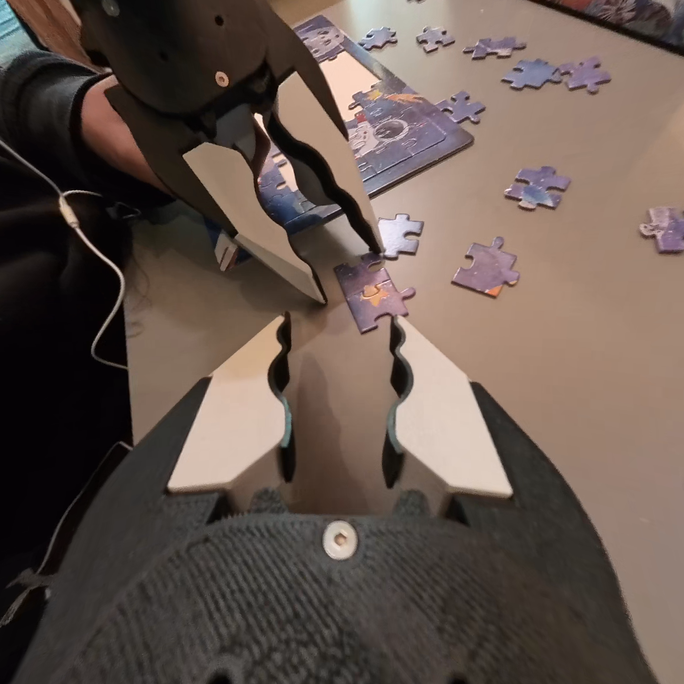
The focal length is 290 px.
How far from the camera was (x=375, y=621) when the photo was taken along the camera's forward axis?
0.041m

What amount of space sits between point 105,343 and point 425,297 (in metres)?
0.239

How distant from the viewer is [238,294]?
0.677 feet

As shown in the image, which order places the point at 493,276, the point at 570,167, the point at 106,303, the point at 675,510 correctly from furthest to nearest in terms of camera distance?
the point at 106,303 > the point at 570,167 > the point at 493,276 > the point at 675,510

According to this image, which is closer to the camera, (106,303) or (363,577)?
(363,577)

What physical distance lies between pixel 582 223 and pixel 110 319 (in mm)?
325

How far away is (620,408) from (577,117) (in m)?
0.209

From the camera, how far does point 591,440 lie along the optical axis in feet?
0.431

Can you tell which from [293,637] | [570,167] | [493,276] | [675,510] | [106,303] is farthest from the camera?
[106,303]

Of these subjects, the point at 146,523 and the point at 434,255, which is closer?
the point at 146,523

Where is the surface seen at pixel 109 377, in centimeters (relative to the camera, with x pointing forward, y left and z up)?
(23.5, 19.0, -2.9)

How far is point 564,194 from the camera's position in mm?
184

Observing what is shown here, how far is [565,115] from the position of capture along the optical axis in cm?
20.9

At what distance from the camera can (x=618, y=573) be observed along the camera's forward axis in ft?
0.370

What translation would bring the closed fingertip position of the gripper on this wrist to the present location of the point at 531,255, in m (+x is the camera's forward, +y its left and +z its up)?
(0.020, -0.114, 0.037)

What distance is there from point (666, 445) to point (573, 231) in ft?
0.398

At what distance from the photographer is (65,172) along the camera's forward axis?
21.0cm

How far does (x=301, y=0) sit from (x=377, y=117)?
288 millimetres

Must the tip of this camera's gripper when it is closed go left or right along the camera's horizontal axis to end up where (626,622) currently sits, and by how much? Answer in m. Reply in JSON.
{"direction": "right", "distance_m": 0.044}

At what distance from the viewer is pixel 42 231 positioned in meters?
0.194

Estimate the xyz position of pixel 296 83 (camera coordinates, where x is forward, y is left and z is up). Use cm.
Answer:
(14.7, 2.3, 13.2)

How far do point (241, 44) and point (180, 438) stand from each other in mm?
172

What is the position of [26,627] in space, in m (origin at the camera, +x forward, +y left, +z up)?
(0.204, 0.224, -0.203)

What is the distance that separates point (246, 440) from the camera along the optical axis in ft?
0.236

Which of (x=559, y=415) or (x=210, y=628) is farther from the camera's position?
(x=559, y=415)

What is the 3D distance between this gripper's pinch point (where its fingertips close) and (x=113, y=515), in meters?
0.117

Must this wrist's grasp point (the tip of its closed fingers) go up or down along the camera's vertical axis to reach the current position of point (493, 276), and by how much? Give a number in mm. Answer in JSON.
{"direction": "up", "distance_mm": 24}
